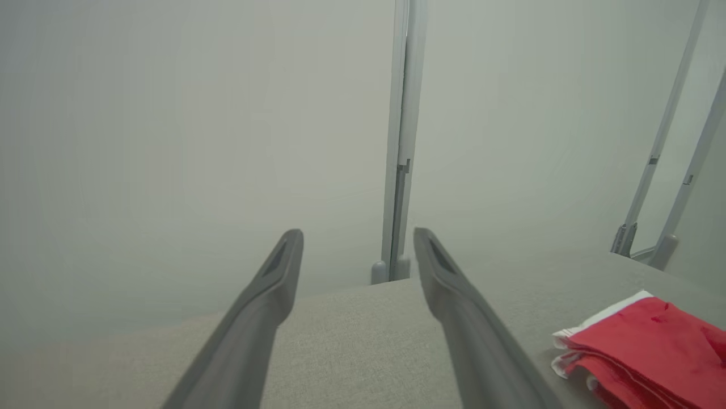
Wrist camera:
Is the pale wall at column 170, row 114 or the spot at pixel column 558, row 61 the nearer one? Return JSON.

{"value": "pale wall at column 170, row 114"}

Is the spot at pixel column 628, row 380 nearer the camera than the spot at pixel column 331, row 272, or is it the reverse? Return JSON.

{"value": "spot at pixel column 628, row 380"}

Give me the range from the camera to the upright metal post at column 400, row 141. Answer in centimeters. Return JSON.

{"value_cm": 64.9}

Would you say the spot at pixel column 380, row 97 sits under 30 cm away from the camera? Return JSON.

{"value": false}

